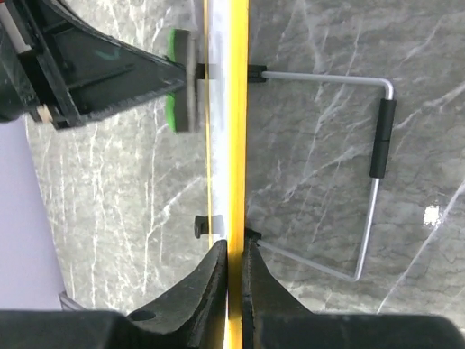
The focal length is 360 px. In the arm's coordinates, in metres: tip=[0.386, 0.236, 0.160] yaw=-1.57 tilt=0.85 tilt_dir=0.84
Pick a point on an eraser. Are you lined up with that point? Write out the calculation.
Eraser: pixel (182, 114)
Where the gripper would land if lowered vertically: (372, 178)
Error right in the picture ≈ -0.125 m
Error up in the picture ≈ 0.042 m
Picture right, in the arm's axes = (cos(yaw), sin(yaw)) = (cos(-1.57), sin(-1.57)) = (0.001, -1.000)
Picture up, in the arm's axes = (-sin(yaw), cos(yaw)) = (1.000, 0.001)
Move = error right * picture right + error up * picture up = -0.125 * (0.001, -1.000) + 0.042 * (1.000, 0.001) = (0.042, 0.125) m
New position = tip + move = (0.386, 0.236) + (0.042, 0.125) = (0.428, 0.361) m
Distance to move = sqrt(0.042^2 + 0.125^2) = 0.132 m
Lined up (within 0.02 m)? 0.132 >= 0.02, so no
